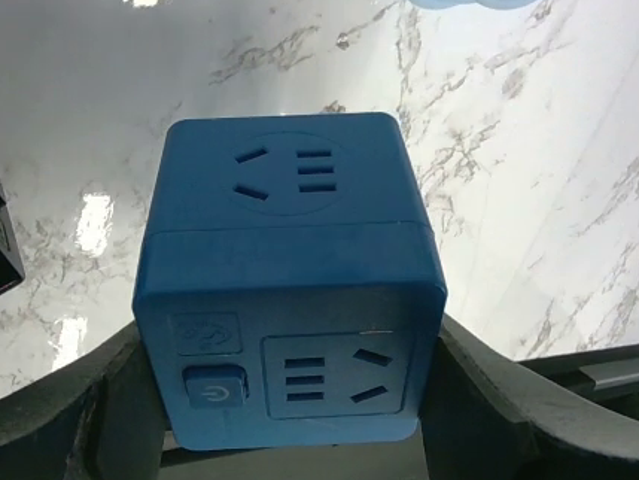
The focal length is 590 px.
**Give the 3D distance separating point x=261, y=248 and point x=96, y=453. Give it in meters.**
0.04 meters

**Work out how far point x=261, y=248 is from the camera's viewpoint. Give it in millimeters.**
108 millimeters

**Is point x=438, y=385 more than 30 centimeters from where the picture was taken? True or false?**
false

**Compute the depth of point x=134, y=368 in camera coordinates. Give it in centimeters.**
11 centimeters

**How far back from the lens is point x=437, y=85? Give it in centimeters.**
23 centimeters

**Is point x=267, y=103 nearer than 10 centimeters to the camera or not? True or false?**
false

